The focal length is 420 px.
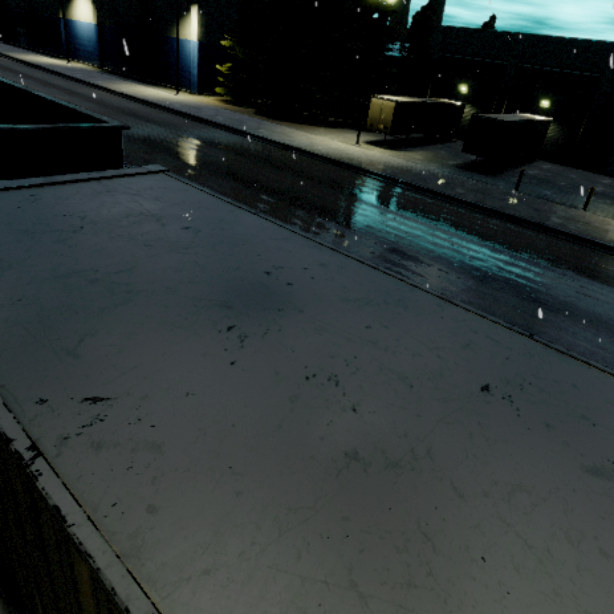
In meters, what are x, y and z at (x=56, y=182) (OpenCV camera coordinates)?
(-2.28, -1.16, 3.90)

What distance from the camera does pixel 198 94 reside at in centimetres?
4415

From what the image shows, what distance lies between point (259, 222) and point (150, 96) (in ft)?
135

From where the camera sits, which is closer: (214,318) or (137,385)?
(137,385)

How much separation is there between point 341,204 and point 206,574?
708 inches

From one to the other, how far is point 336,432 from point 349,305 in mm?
1045

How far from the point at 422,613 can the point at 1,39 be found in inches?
3981

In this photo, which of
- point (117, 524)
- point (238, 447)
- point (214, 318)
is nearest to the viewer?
point (117, 524)

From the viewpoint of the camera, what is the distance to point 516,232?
716 inches

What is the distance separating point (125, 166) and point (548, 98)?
36328mm

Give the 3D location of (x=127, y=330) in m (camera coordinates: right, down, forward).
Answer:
(-0.91, 0.11, 2.26)

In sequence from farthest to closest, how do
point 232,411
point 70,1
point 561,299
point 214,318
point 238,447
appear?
point 70,1 > point 561,299 > point 214,318 > point 232,411 > point 238,447

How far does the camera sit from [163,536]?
4.69 feet

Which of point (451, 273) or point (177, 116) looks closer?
point (451, 273)

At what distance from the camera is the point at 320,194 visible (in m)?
19.4

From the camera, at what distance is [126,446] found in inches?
66.3

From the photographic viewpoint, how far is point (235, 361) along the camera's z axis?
215 centimetres

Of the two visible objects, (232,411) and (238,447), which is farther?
(232,411)

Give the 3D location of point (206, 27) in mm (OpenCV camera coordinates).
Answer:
(-10433, -29099, 41779)

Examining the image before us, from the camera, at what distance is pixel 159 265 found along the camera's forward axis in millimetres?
2872

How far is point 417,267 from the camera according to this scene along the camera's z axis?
1377cm

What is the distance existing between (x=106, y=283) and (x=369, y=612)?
2.16 metres

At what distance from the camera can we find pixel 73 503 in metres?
1.48
